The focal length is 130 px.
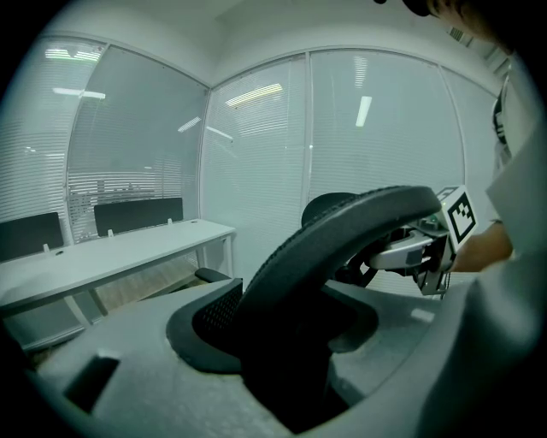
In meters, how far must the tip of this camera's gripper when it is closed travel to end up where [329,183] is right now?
0.85

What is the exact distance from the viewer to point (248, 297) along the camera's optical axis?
64 millimetres

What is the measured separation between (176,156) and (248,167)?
0.79 m

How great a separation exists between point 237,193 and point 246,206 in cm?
15.4

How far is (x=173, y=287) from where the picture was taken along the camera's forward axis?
1156 millimetres

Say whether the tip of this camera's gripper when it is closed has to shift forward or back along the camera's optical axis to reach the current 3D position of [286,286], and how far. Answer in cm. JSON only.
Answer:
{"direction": "back", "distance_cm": 5.0}

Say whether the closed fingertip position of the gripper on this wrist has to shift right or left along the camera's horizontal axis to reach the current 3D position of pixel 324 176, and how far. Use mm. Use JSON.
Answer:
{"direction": "right", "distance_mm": 335}

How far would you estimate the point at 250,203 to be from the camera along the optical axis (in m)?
1.09

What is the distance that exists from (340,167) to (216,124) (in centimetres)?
130.6

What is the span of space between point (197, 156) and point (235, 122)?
60.1 cm

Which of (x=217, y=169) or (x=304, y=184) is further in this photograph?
(x=217, y=169)

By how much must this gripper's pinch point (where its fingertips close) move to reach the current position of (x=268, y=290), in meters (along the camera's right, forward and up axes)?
(-0.011, -0.048, 0.015)

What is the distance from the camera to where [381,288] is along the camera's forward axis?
72.2 cm

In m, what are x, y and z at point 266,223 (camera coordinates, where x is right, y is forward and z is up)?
(-0.066, 1.056, -0.061)

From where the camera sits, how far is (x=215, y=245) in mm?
1359

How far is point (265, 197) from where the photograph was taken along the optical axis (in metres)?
1.03

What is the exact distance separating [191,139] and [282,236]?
1419 millimetres

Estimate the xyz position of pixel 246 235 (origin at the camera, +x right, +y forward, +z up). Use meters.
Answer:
(-0.253, 1.156, -0.178)

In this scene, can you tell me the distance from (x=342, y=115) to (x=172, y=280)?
225.3 centimetres

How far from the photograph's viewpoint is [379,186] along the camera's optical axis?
0.69m

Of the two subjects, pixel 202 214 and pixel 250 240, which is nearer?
pixel 250 240

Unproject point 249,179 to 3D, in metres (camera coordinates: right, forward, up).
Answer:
(-0.214, 1.068, 0.317)

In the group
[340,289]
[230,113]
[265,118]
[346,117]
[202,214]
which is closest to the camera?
[340,289]

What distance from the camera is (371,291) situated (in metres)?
0.06

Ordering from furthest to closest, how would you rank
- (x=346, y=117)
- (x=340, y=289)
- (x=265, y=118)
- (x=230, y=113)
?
(x=230, y=113) > (x=265, y=118) > (x=346, y=117) > (x=340, y=289)

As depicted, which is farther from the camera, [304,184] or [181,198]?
[181,198]

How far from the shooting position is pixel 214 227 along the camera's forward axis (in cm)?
115.7
